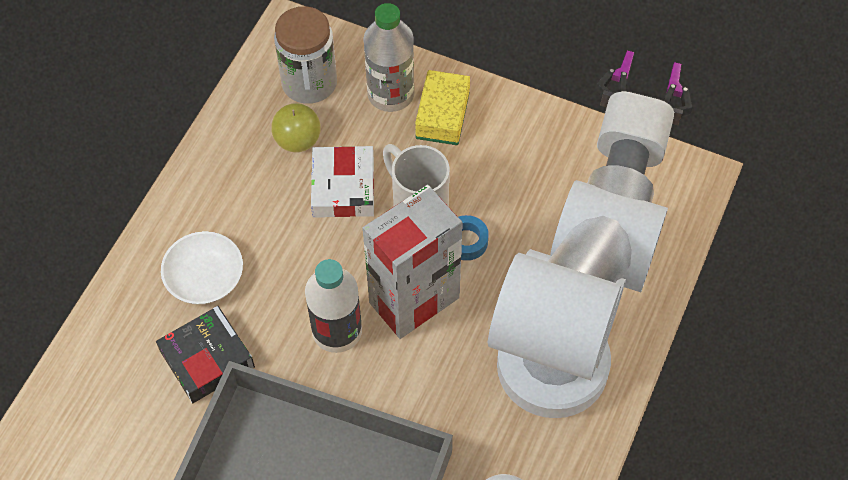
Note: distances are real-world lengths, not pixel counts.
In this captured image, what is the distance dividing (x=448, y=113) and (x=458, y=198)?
0.109m

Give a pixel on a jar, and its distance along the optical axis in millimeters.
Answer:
(305, 55), 1665 millimeters

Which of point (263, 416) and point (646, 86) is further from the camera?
point (646, 86)

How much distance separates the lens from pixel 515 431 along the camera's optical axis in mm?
1531

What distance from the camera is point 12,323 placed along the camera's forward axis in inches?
99.53

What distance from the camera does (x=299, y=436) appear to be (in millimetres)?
1526

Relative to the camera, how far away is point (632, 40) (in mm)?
2843

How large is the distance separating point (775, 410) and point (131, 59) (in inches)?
57.79

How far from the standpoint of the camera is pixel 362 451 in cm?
151.7

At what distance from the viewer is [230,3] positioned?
289.7cm

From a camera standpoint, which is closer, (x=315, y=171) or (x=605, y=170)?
(x=605, y=170)

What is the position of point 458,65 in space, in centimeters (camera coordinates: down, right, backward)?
(-22.9, 4.5, -178.2)

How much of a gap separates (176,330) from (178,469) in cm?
17.9

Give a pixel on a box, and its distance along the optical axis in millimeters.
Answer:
(413, 260), 1447 millimeters

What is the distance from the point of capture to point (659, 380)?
2465 millimetres

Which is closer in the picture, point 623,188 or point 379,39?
point 623,188

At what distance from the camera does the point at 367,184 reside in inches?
65.38

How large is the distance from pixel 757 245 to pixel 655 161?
43.25 inches

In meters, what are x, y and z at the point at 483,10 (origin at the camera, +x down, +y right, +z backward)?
(-0.488, 0.126, -2.885)
